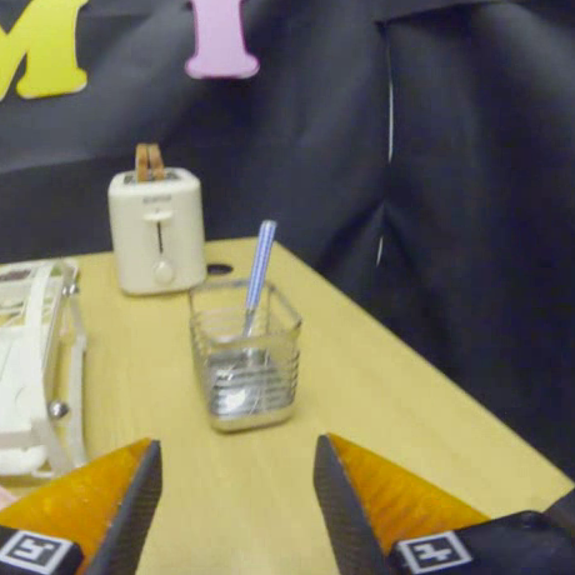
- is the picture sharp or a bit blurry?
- it's a bit soft and grainy, without much fine detail.
- Let me know the depth of the cream toaster at (158, 229). Measure in cm. A rough figure will do.
- 49 centimeters
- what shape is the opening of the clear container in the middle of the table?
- square with rounded corners
- For a two-finger grasp, how wide is the cream toaster at (158, 229) (cm)? A rough figure will do.
- 12 centimeters
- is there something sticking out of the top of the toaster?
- yes, brown slices that look like toast are poking out of it.
- Give me the depth of the wooden tabletop at (231, 553). Measure in cm. A rough figure will do.
- 19 centimeters
